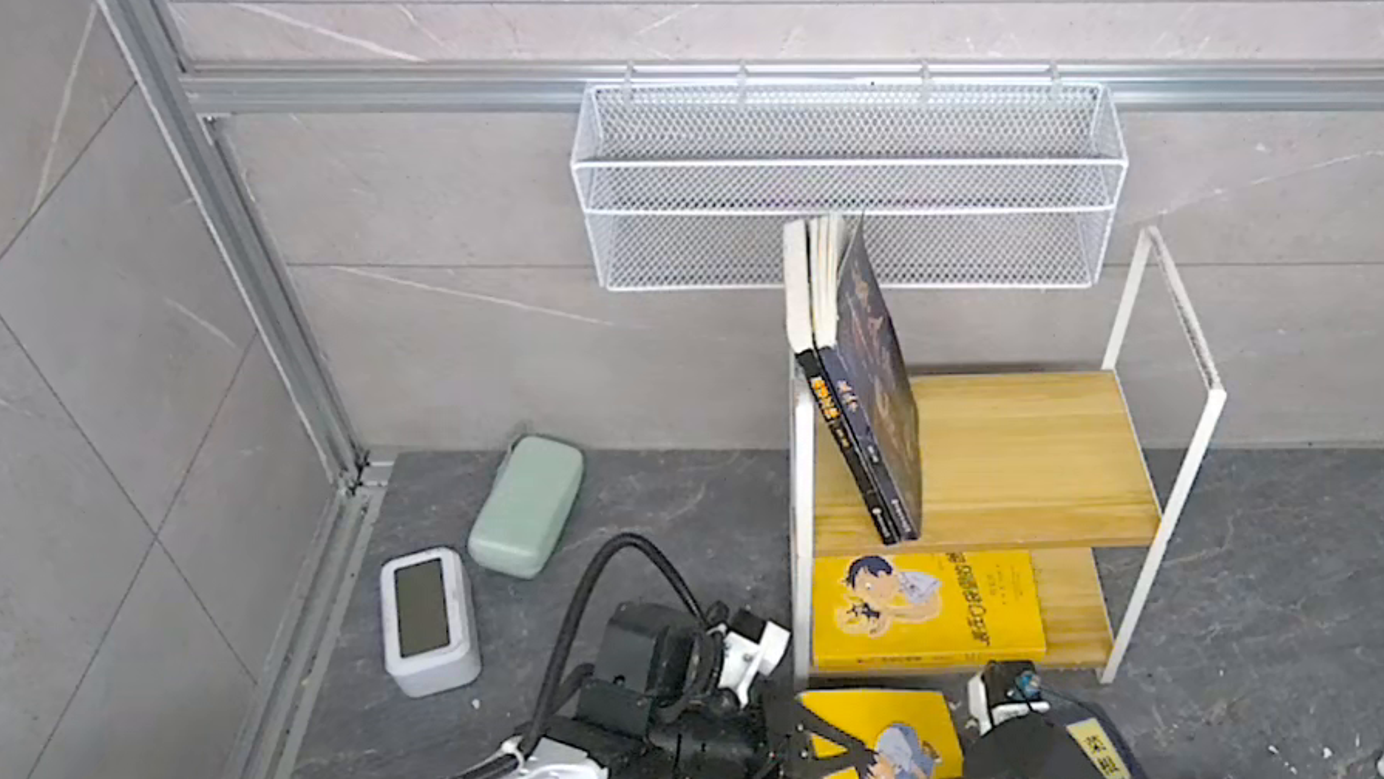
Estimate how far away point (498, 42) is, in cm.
92.2
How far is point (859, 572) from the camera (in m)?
1.062
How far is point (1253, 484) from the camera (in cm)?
121.1
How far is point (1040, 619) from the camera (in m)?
1.041
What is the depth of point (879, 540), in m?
0.874
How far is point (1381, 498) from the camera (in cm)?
120.6
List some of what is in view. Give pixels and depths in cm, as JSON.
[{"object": "mint green case", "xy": [524, 510], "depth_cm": 115.4}, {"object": "black upright book on shelf", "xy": [837, 295], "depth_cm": 76.3}, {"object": "white wooden two-tier shelf", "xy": [1048, 464], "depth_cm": 93.6}]
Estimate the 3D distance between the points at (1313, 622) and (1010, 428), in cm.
38.3
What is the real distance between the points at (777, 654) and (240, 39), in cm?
67.0
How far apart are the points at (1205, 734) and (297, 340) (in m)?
0.954
